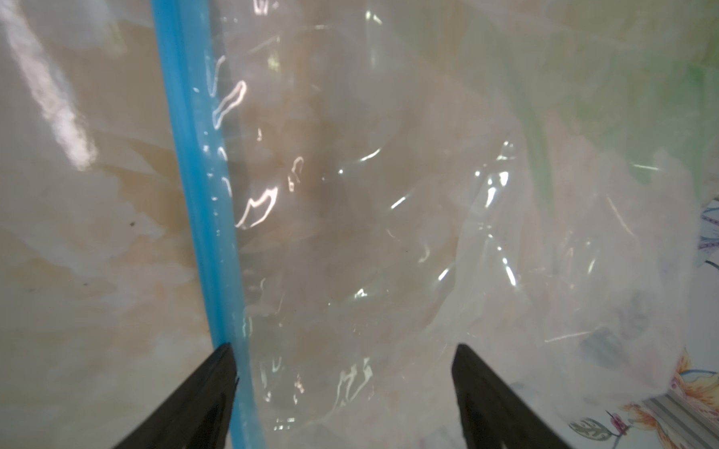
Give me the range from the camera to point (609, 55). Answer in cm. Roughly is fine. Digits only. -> 14
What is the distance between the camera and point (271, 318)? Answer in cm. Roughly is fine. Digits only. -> 14
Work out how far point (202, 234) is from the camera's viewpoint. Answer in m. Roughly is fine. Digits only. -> 0.10
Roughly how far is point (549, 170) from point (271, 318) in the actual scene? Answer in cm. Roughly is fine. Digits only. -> 18
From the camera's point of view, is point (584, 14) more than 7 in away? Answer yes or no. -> no
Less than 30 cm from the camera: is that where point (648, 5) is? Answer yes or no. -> yes
